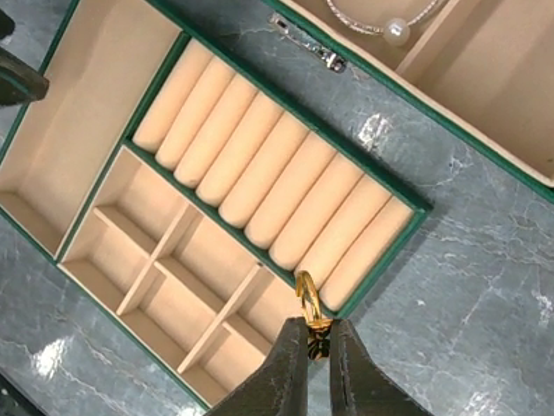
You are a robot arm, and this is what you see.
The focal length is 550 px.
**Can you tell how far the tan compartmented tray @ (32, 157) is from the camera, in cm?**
34.6cm.

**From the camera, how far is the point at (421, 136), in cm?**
25.6cm.

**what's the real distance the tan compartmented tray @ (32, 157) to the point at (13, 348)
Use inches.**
5.1in.

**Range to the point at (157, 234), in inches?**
12.3in.

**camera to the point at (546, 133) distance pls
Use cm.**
22.9cm.

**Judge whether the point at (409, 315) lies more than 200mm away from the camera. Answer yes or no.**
Yes.

